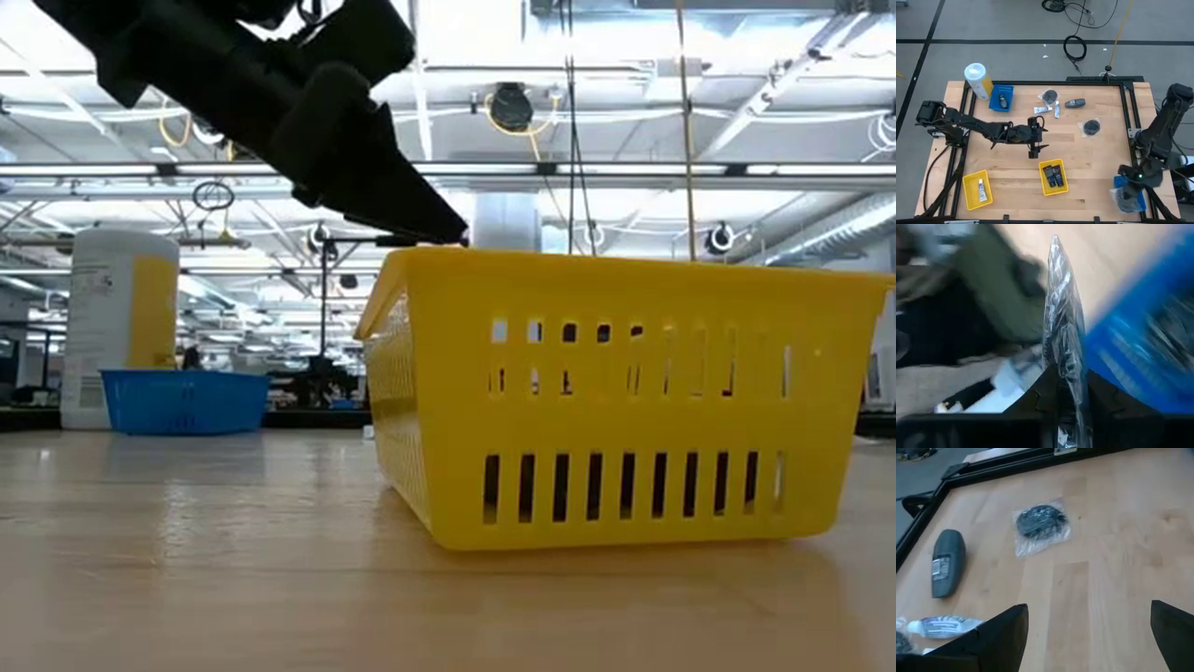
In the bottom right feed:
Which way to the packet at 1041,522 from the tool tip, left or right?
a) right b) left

b

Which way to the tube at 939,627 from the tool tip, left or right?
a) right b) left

b

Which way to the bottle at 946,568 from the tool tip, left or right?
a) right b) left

b

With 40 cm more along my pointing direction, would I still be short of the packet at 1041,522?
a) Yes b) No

b

